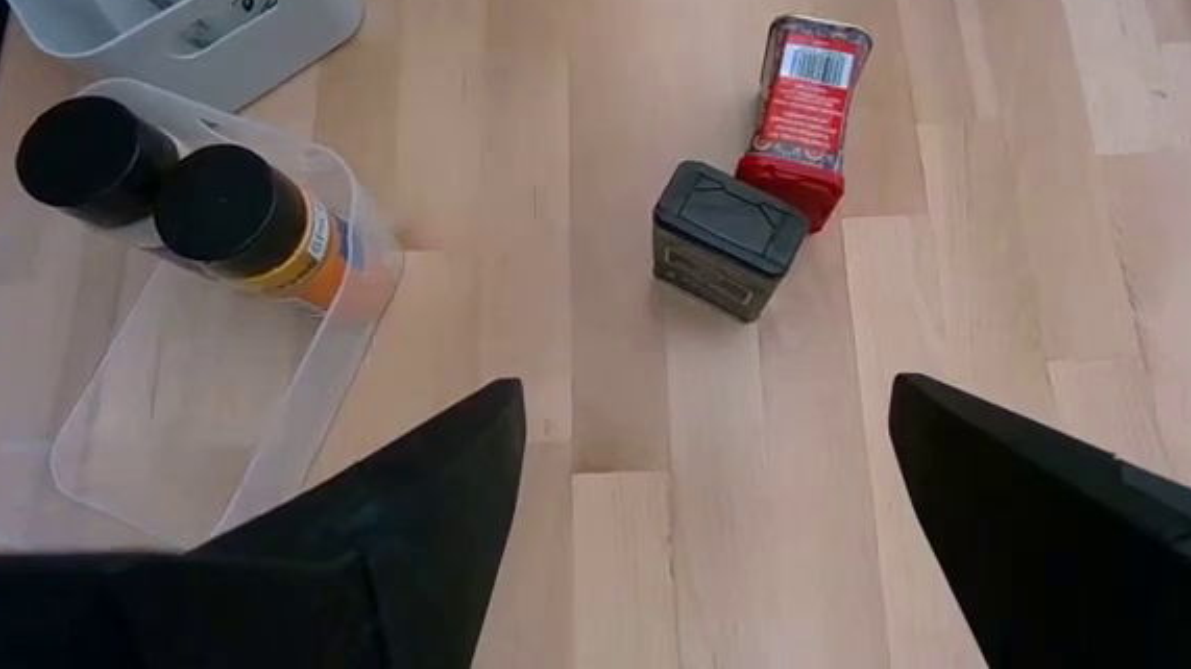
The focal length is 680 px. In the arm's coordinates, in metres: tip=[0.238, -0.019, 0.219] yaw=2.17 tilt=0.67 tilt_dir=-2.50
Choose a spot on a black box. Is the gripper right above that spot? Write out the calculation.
Black box: pixel (731, 232)
Where the gripper would land: (679, 476)
Gap right in the picture ≈ 0.021 m
Gap up in the picture ≈ 0.089 m
Picture right, in the arm's axes = (cos(yaw), sin(yaw)) = (cos(2.17), sin(2.17)) = (-0.564, 0.826)
Picture up, in the arm's axes = (-sin(yaw), cos(yaw)) = (-0.826, -0.564)
Move = gap right × picture right + gap up × picture up = 0.021 × (-0.564, 0.826) + 0.089 × (-0.826, -0.564) = (-0.085, -0.033) m
Target = tip + move = (0.238, -0.019) + (-0.085, -0.033) = (0.153, -0.052) m
Length of the move = √((-0.085)² + (-0.033)²) = 0.091 m
Lined up (within 0.02 m)? 0.091 ≥ 0.02, so no
